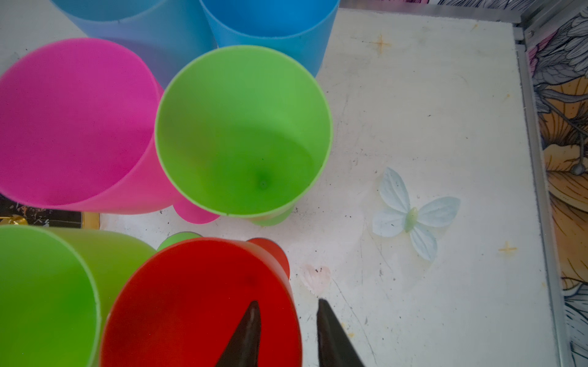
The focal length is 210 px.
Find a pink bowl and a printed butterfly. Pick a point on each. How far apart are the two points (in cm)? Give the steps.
Pink bowl: pixel (80, 92), depth ≈ 12.3 cm
Printed butterfly: pixel (399, 218), depth ≈ 26.0 cm
Gap across the image ≈ 27.8 cm
Depth gap = 26.0 - 12.3 = 13.7 cm
Straight-line distance = √(gap across the image² + depth gap²) = √(27.8² + 13.7²) = 31.0 cm
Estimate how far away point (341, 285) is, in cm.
24.5
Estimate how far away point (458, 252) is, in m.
0.255
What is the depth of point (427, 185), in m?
0.268
